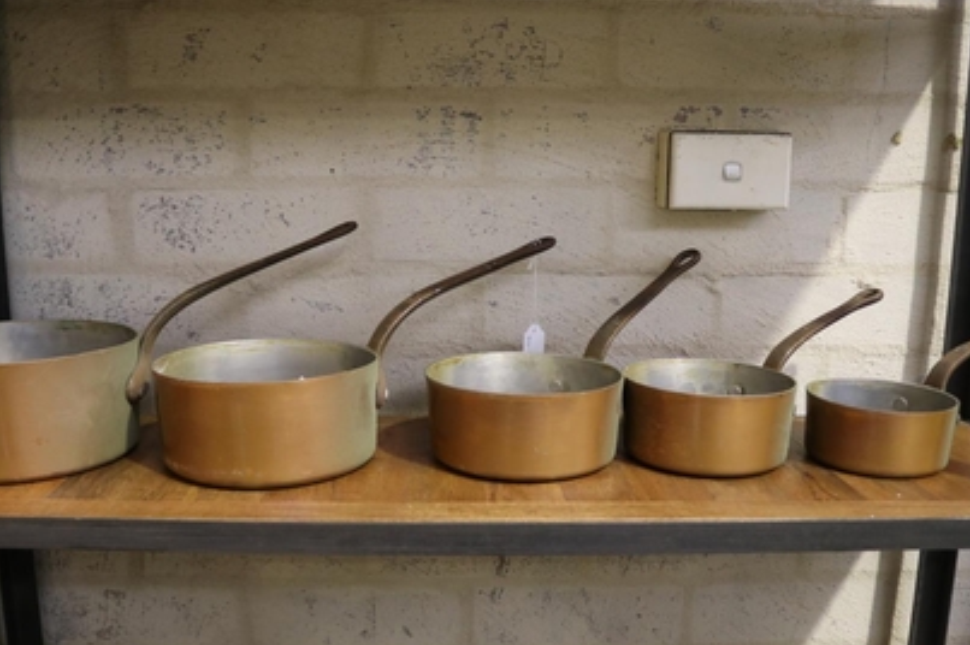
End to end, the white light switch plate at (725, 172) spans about five inches.
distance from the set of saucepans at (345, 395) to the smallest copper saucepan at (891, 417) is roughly sixteen inches
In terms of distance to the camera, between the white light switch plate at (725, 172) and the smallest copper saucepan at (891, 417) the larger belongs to the white light switch plate.
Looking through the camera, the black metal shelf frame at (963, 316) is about forty-nine inches away.
